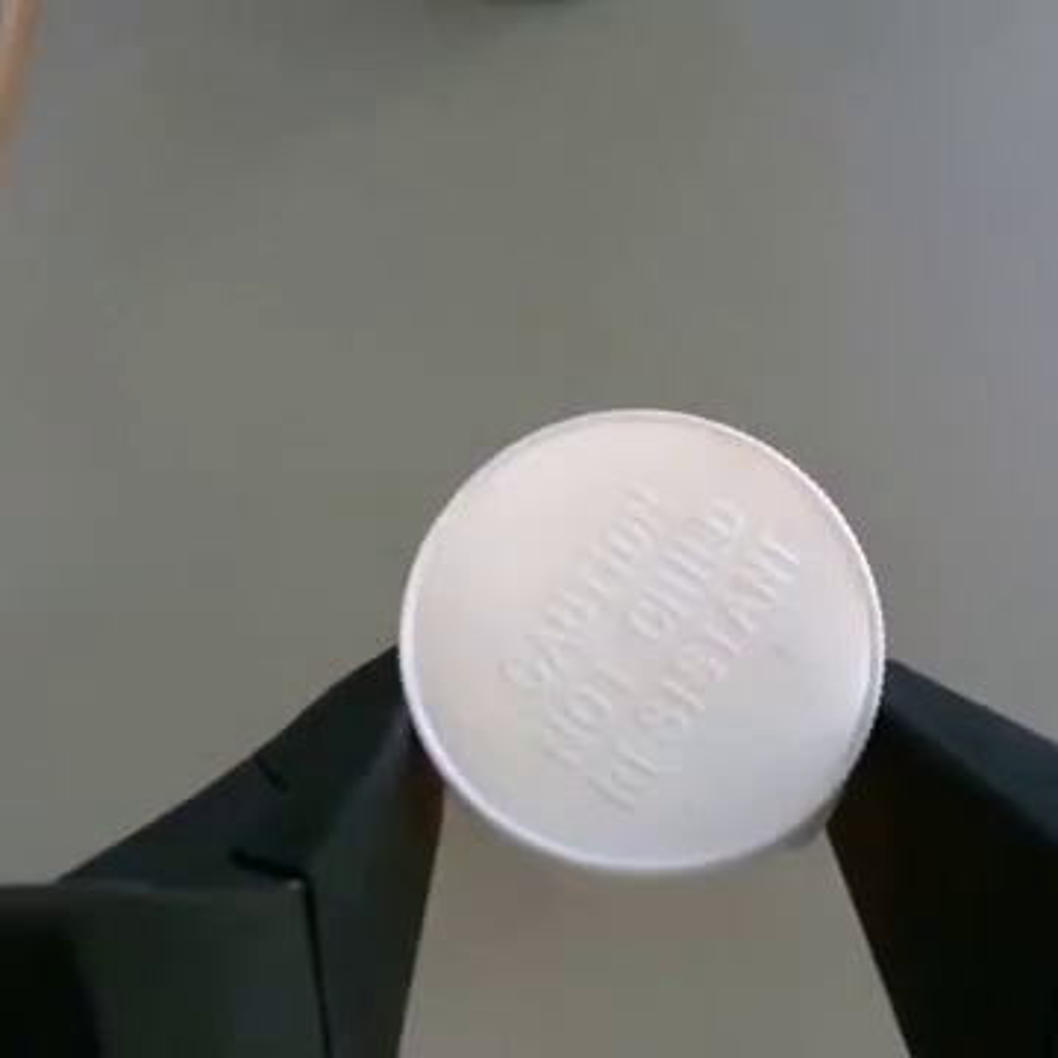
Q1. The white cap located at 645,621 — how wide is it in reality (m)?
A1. ~0.044 m

